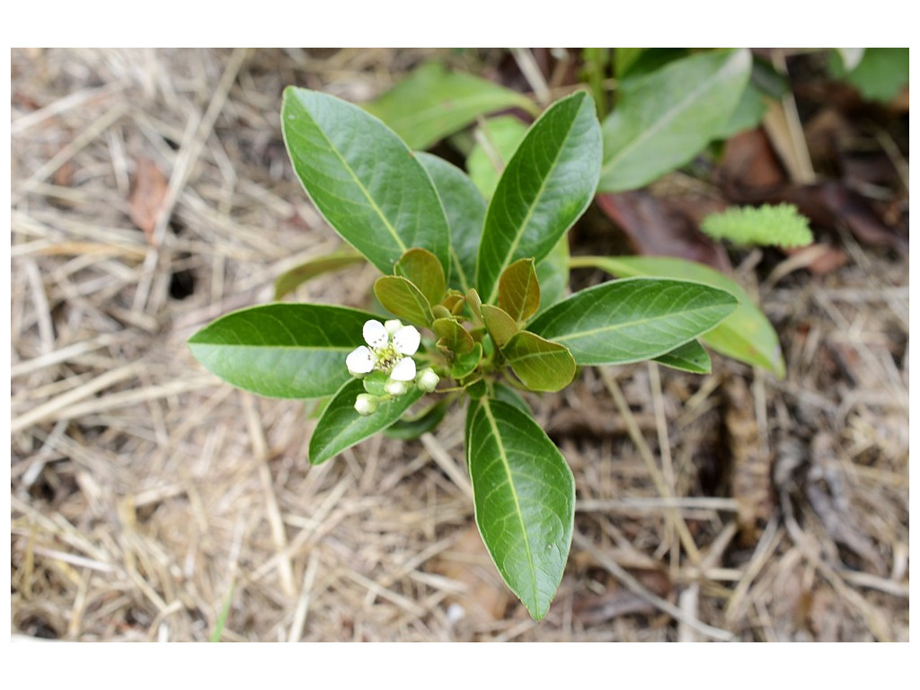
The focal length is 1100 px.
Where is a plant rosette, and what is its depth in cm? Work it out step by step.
Location: (457, 312)
Edges: (284, 94), (571, 536)
Size in pixels = √((571 − 284)² + (536 − 94)²) = 527 px
Actual size ≈ 13.6 cm
Depth = focal length × actual size / size in pixels = 1100 × 13.6 / 527 = 28.4 cm
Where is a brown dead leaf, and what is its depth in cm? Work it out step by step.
Location: (746, 462)
Edges: (735, 377), (756, 541)
Size in pixels = √((756 − 735)² + (541 − 377)²) = 165 px
Actual size ≈ 5.5 cm
Depth = focal length × actual size / size in pixels = 1100 × 5.5 / 165 = 36.7 cm
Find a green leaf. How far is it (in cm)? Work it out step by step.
Location: (520, 500)
Edges: (498, 401), (545, 613)
Size in pixels = √((545 − 498)² + (613 − 401)²) = 217 px
Actual size ≈ 5.4 cm
Depth = focal length × actual size / size in pixels = 1100 × 5.4 / 217 = 27.4 cm
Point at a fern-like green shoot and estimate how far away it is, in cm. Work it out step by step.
Location: (760, 226)
Edges: (701, 224), (810, 230)
Size in pixels = √((810 − 701)² + (230 − 224)²) = 109 px
Actual size ≈ 3.4 cm
Depth = focal length × actual size / size in pixels = 1100 × 3.4 / 109 = 34.3 cm
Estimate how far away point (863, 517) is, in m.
0.369
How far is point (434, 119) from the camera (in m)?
0.368
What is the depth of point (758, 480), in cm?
36.5
